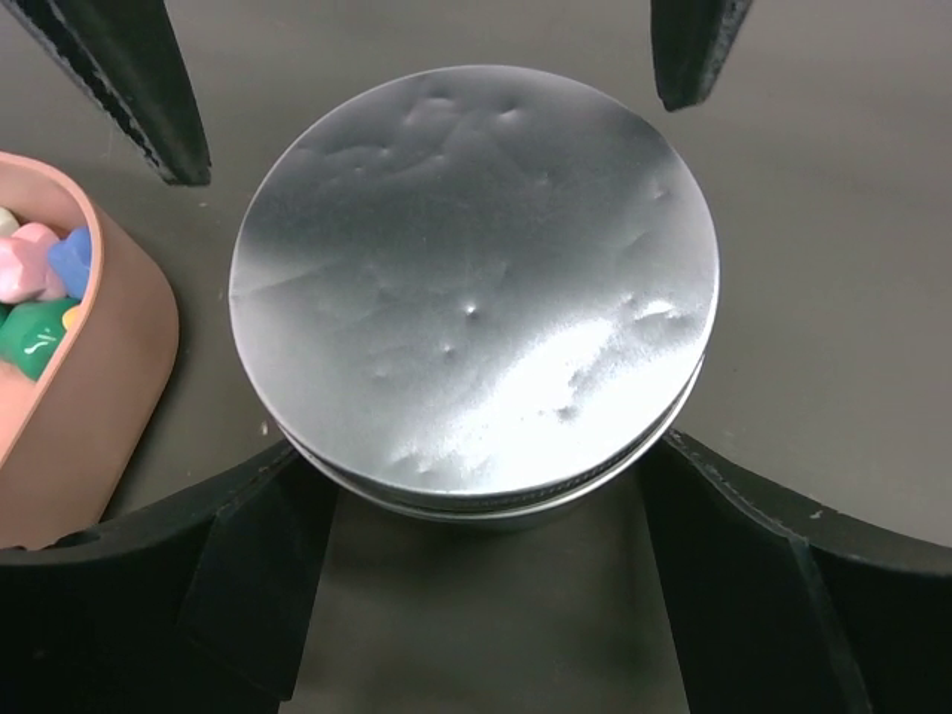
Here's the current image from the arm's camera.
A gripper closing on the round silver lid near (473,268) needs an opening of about 8.0 cm.
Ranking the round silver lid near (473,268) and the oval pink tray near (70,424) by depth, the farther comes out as the oval pink tray.
